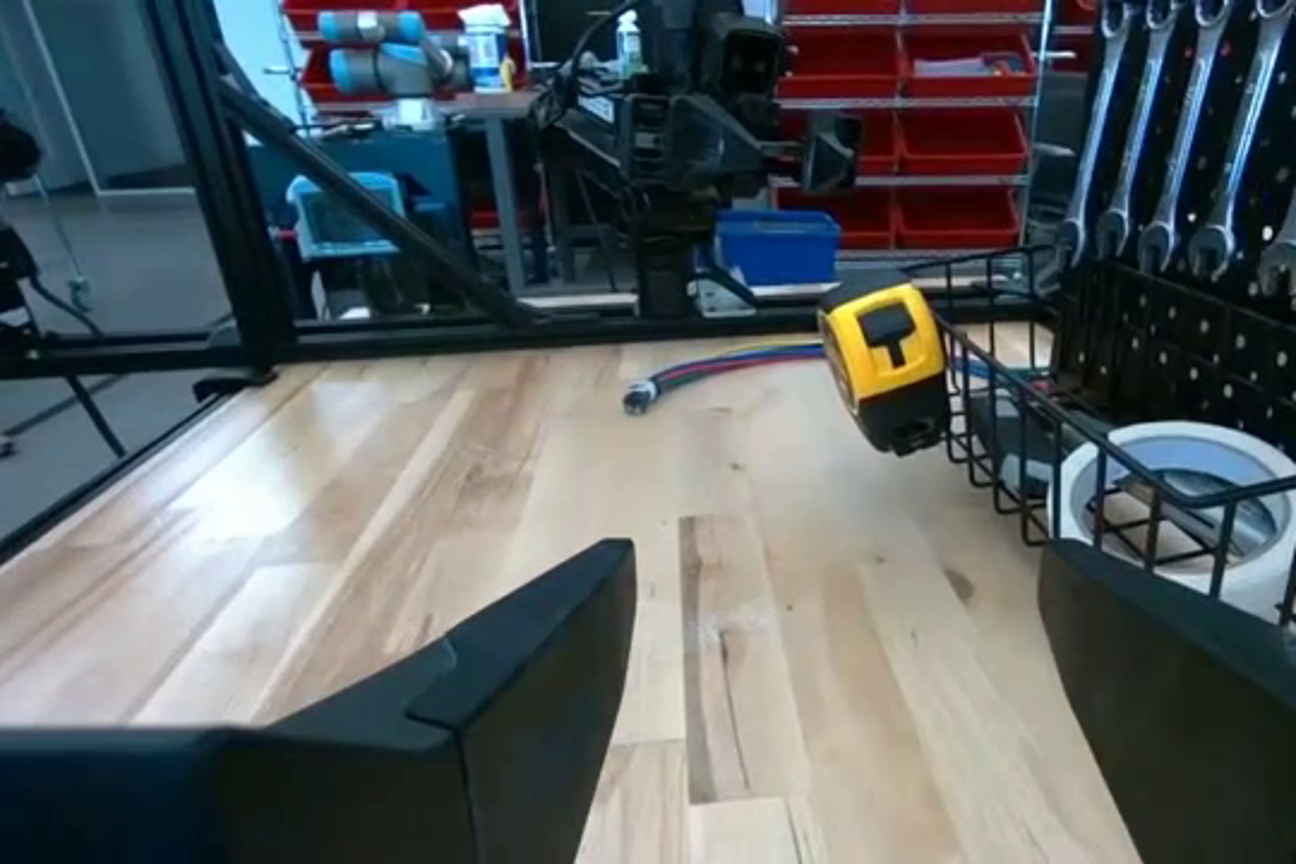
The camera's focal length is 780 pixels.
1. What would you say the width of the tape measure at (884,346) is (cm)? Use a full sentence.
A gripper closing on the tape measure at (884,346) needs an opening of about 5.5 cm.
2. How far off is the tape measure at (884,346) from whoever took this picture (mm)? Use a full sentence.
From the lens, the tape measure at (884,346) is about 383 mm away.
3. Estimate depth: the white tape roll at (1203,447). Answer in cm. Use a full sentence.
The camera is separated from the white tape roll at (1203,447) by 34.3 cm.
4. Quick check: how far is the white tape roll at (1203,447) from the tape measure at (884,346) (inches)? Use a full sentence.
The 3D distance between the white tape roll at (1203,447) and the tape measure at (884,346) comes to 5.9 in.
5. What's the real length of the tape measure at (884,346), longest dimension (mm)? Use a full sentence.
Taking its longest dimension, the tape measure at (884,346) measures about 96 mm.
